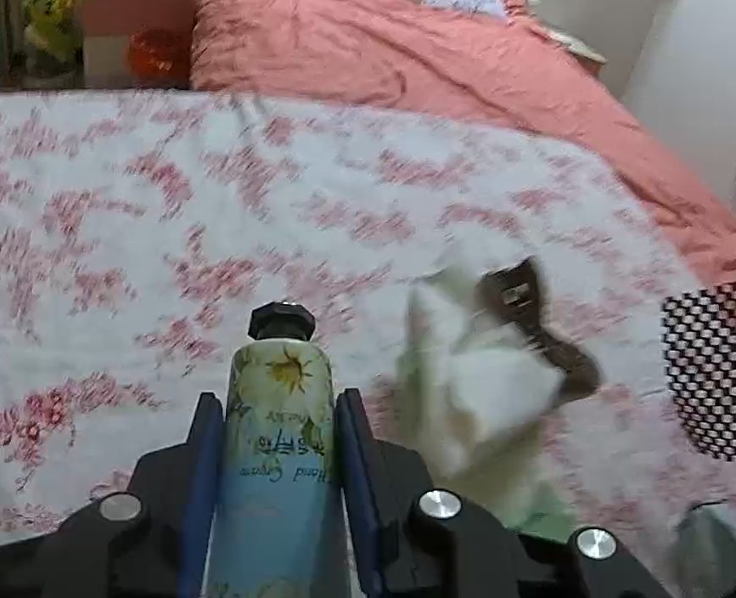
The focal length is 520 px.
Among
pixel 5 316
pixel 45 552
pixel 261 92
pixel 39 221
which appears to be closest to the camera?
pixel 45 552

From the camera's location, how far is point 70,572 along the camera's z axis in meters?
0.06

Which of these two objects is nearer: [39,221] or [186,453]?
[186,453]

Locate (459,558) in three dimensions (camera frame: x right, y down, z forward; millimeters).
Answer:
(15, 38, 70)

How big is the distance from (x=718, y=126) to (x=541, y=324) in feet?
9.69

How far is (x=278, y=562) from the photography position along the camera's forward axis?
8.9cm

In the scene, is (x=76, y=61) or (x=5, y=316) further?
(x=76, y=61)

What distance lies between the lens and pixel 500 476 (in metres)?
0.19

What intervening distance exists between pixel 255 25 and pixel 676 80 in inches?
99.53

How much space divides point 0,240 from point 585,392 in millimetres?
311

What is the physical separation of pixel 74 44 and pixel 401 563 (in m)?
2.19

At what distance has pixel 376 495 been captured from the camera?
0.286 ft

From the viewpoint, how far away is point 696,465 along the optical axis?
9.37 inches

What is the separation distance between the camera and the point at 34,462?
153 millimetres

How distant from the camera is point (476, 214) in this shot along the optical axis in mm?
340

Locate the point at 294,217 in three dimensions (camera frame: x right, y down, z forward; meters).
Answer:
(-0.041, -0.045, 0.288)

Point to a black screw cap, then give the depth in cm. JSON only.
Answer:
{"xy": [283, 321], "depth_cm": 13.2}

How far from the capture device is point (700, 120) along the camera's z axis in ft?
7.82

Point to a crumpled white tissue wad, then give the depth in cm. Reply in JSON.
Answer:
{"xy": [471, 401], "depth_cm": 16.1}
